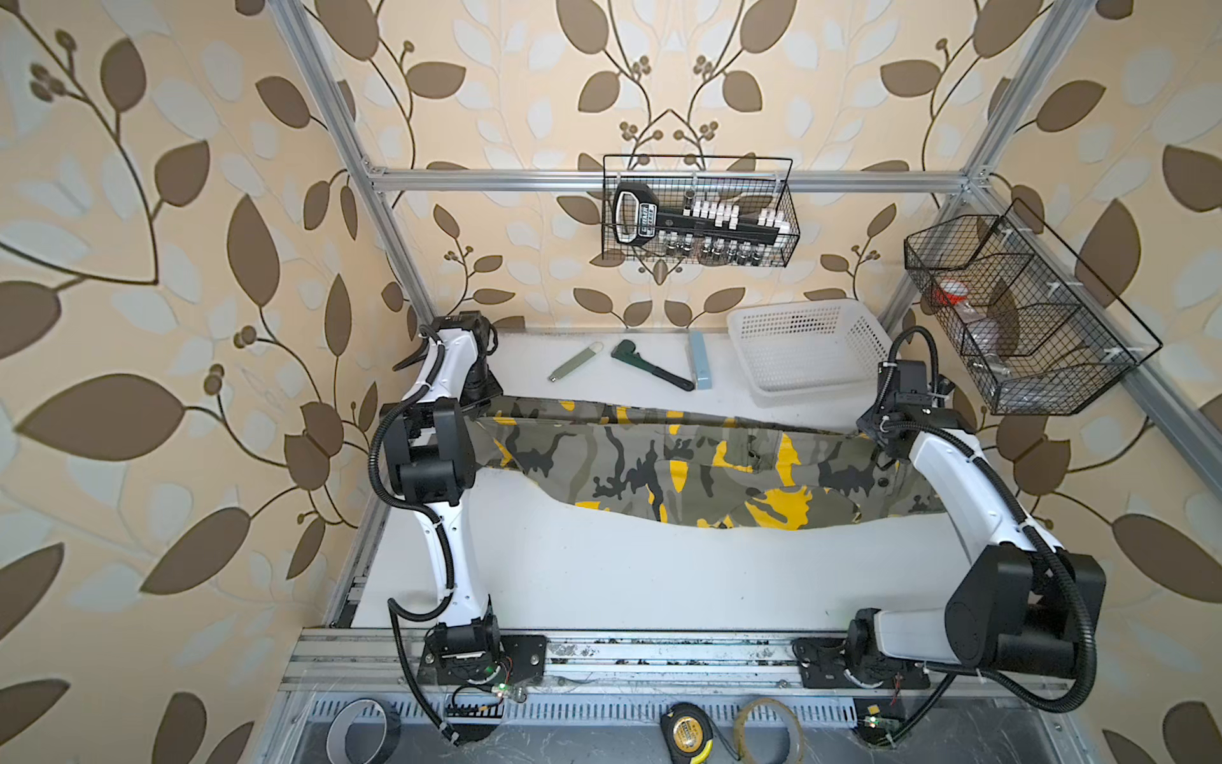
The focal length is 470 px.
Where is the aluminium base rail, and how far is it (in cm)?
(314, 663), 76.5 cm
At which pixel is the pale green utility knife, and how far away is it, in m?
(574, 362), 1.164 m
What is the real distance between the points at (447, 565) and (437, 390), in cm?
23.0
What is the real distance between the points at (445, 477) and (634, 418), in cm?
53.1
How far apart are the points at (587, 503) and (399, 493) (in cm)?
40.3
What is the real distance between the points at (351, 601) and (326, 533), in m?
0.13
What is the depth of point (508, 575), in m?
0.91
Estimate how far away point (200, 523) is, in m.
0.60
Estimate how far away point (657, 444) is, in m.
0.93
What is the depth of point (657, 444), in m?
0.93
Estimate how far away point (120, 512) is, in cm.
50.8
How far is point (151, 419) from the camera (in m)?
0.57
